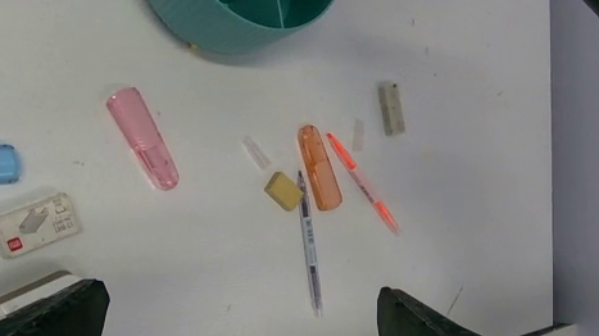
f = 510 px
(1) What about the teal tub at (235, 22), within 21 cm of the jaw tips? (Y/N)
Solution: N.
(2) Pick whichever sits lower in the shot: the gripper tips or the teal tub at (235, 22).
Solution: The gripper tips.
